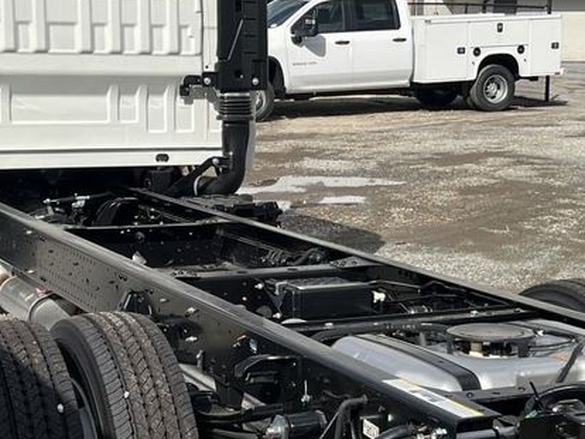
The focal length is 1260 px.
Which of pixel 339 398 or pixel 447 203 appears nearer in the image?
pixel 339 398

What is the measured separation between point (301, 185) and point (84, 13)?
6713 mm

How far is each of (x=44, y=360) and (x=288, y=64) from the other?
55.5 ft

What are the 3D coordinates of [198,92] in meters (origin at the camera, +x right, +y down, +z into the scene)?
(-0.52, -0.70, 6.99)

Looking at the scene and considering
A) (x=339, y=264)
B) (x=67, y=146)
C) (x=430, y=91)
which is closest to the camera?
(x=339, y=264)

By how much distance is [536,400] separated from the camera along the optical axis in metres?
2.94

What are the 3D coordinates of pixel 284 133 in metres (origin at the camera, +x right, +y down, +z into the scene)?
(-0.11, -1.24, 18.30)

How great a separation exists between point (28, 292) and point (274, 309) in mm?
1785

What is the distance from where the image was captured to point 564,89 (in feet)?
89.9

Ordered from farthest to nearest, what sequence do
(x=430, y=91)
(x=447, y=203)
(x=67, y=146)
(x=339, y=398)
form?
(x=430, y=91) → (x=447, y=203) → (x=67, y=146) → (x=339, y=398)

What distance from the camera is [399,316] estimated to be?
4093 millimetres

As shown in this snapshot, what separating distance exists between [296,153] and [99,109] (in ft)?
30.4

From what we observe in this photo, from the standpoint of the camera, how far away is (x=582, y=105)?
2325 cm

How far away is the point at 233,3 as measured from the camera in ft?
22.6

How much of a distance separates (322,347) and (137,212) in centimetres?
377

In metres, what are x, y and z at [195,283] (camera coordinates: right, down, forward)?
(-0.35, 0.23, 4.49)

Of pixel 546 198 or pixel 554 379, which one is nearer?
pixel 554 379

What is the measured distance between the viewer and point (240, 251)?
231 inches

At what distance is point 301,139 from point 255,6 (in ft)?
34.9

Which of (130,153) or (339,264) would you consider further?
(130,153)

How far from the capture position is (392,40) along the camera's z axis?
2056 cm

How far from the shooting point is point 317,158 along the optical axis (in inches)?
605

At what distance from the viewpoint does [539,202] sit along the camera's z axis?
12011 millimetres
